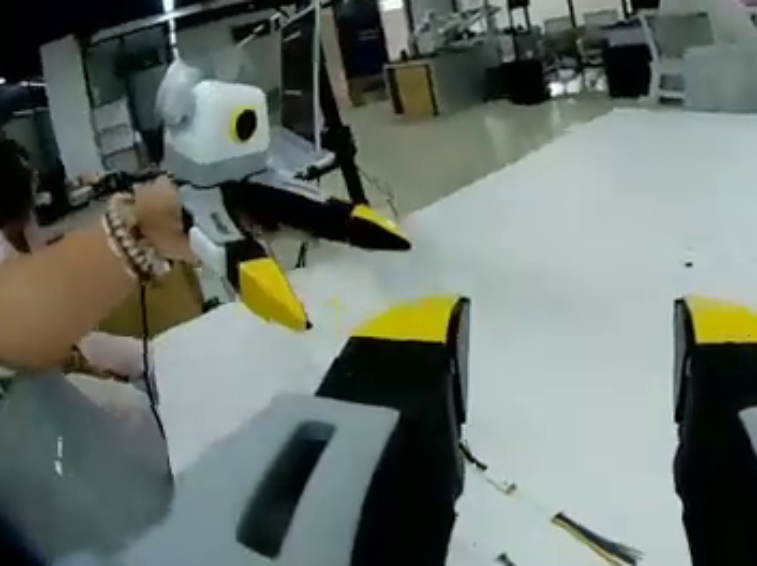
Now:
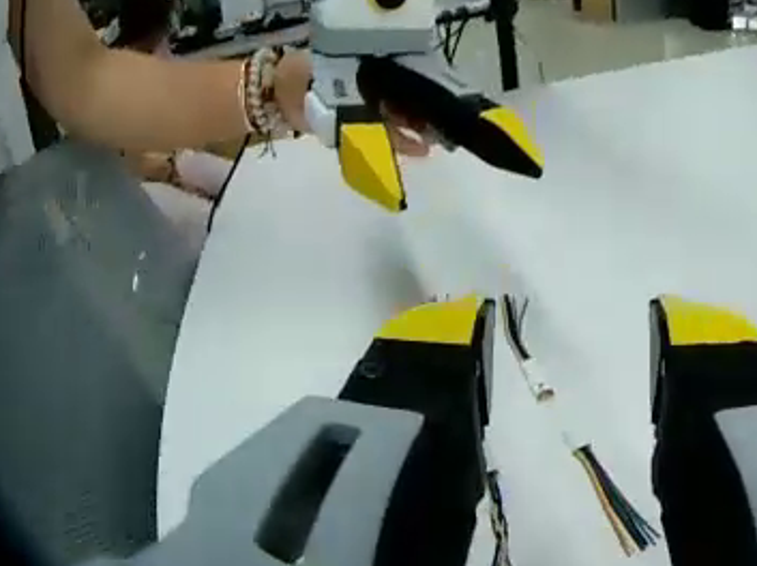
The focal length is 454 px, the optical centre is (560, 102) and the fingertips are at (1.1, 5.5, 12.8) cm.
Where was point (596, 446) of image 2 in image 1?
[567, 512]
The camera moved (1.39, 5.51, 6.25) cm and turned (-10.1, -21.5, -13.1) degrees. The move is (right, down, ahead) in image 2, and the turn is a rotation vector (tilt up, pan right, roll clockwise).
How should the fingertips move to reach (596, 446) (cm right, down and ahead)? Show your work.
In image 1: (567, 512)
Lens distortion: too large to triangulate
Depth by eye ≈ 18.7 cm
Right of the camera ≈ 1.9 cm
Down from the camera ≈ 18.0 cm
From the fingertips = (right, down, depth) − fingertips = (1.9, 18.0, 18.7) − (1.1, 5.5, 12.8) = (0.8, 12.5, 5.9) cm
If I closed now, would that point be between the fingertips? no
